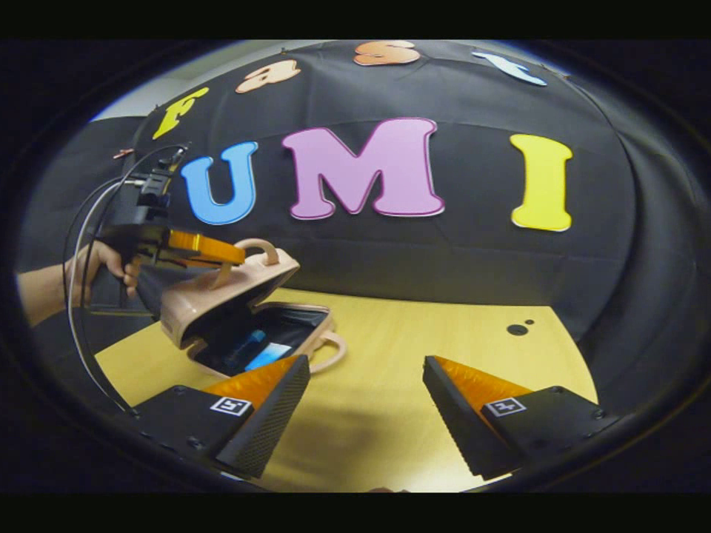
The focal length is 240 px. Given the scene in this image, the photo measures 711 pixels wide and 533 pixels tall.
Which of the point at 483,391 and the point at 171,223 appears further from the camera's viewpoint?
the point at 171,223

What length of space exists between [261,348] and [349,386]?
0.242 metres

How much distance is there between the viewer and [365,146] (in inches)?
18.71

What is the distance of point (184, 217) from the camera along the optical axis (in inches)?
26.71

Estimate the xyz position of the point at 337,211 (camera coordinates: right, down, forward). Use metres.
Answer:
(-0.045, -0.153, 0.559)

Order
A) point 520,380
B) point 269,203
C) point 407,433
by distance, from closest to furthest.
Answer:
point 407,433 < point 520,380 < point 269,203

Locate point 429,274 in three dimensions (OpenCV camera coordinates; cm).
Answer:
(19.3, 2.2, 59.0)

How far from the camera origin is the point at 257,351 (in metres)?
0.485

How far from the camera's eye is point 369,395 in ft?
1.175

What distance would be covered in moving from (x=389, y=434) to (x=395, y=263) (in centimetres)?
44.8

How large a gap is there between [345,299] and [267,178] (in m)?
0.456

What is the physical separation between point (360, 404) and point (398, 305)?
1.196 feet

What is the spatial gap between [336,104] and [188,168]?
540mm

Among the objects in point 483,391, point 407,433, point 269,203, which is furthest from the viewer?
point 269,203

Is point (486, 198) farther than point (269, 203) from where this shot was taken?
No

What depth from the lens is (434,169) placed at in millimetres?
459

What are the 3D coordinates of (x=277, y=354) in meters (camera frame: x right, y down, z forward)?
(-0.178, 0.223, 0.477)

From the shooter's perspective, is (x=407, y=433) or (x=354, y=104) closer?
(x=407, y=433)

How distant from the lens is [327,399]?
13.98 inches

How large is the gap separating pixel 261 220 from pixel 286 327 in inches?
13.56

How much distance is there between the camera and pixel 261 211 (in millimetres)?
607

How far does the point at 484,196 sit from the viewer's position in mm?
453

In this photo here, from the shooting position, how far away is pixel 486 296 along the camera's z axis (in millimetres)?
581
